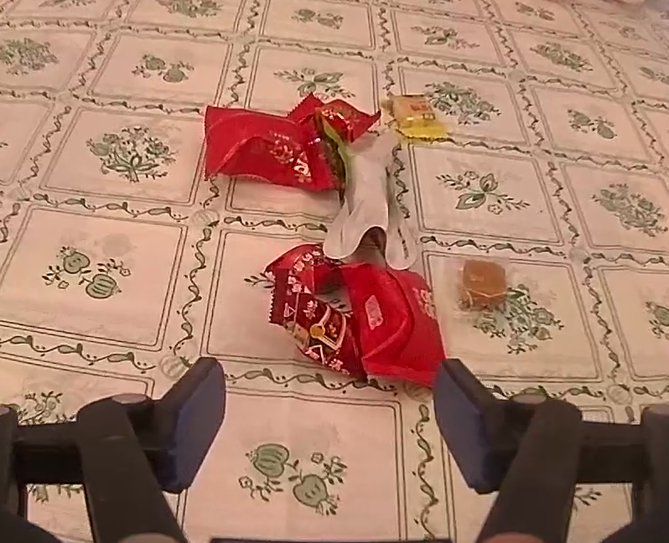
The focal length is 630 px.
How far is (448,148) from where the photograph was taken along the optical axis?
1.231 feet

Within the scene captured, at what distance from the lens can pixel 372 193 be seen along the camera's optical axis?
30.4 centimetres

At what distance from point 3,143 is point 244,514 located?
247mm

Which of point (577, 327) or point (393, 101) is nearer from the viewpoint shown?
point (577, 327)

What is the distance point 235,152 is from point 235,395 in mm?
122

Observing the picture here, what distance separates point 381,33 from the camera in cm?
44.9

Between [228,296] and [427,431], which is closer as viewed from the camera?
[427,431]

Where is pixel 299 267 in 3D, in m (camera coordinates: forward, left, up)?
(0.274, 0.015, 0.002)

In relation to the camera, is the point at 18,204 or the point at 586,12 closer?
the point at 18,204

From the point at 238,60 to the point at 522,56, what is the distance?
22.5cm

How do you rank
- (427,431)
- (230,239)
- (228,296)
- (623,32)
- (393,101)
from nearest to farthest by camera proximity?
(427,431) < (228,296) < (230,239) < (393,101) < (623,32)

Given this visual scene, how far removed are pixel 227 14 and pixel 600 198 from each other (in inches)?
11.70

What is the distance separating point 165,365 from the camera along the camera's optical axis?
0.25m

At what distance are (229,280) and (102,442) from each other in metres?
0.20

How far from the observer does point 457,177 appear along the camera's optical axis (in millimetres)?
358

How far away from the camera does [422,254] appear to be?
0.32m

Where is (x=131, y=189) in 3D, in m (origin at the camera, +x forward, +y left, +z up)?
(0.314, 0.106, 0.042)

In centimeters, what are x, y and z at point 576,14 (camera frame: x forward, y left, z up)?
(54.3, -23.8, 24.7)

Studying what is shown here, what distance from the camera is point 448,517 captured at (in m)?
0.23

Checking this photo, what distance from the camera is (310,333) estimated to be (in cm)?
24.8

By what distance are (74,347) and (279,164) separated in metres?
0.14

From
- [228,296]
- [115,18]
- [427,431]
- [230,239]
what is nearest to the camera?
[427,431]

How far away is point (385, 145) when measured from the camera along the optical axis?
359mm
